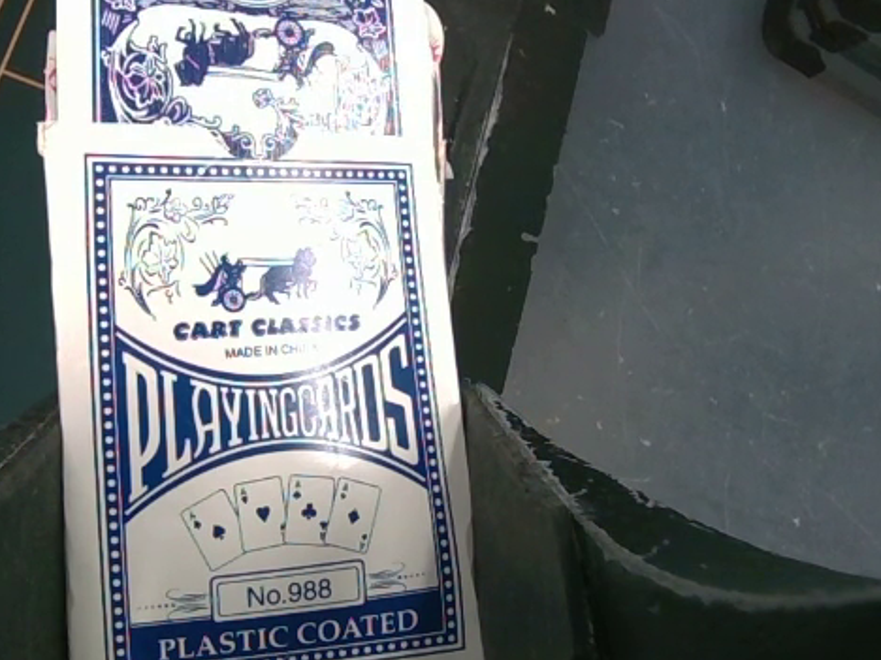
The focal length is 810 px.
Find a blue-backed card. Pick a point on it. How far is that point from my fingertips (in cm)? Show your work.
Where the fingertips would meet: pixel (281, 395), depth ≈ 14.8 cm
Blue-backed card: pixel (264, 57), depth ≈ 13.2 cm
Forward = object depth − fingertip depth = 13.2 − 14.8 = -1.6 cm
Right of the fingertips ≈ -0.2 cm
Down from the fingertips ≈ -5.8 cm
Total distance = √(forward² + right² + down²) = √((-1.6)² + (-0.2)² + (-5.8)²) = 6.0 cm
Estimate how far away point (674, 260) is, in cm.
50.9
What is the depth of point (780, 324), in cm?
52.9
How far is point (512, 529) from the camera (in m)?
0.102
